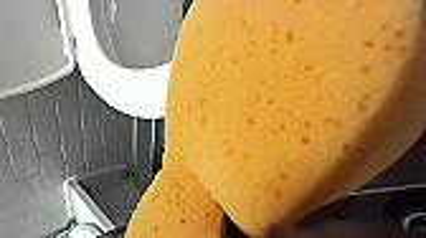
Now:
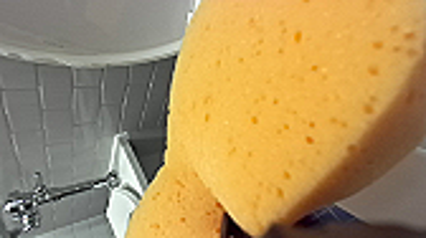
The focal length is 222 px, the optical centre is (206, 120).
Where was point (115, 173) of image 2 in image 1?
[75, 218]
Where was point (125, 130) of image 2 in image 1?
[74, 173]
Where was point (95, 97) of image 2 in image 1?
[31, 147]
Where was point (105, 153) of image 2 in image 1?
[58, 201]
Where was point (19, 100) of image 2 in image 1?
out of view
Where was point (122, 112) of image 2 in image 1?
[64, 156]
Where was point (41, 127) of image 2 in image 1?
out of view
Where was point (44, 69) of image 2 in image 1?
out of view
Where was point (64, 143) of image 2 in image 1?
[11, 201]
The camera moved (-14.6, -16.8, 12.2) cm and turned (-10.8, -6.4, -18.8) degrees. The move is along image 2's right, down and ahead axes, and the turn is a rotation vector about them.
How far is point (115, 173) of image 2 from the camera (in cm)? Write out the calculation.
Match in image 1: (75, 218)
Lens distortion: small
With the camera's turn undone = (75, 218) rotated by (10.8, 6.4, 18.8) degrees = (96, 130)
Parallax in y = 130 − 173 = -43 px
Pixels from centre = 130 − 120 = 10 px
Depth = (focal length × move down − pixels from centre × move ahead) / parallax = (222 × (-16.8) − 10 × 12.2) / (-43) = (-3729.6 − 122) / (-43) = -3851.6 / (-43) = 89.6 cm
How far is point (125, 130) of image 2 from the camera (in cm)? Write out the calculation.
Match in image 1: (74, 173)
Lens distortion: small
With the camera's turn undone = (74, 173) rotated by (10.8, 6.4, 18.8) degrees = (104, 91)
Parallax in y = 91 − 130 = -39 px
Pixels from centre = 91 − 120 = -29 px
Depth = (focal length × move down − pixels from centre × move ahead) / parallax = (222 × (-16.8) − (-29) × 12.2) / (-39) = (-3729.6 − (-353.8)) / (-39) = -3375.8 / (-39) = 86.6 cm
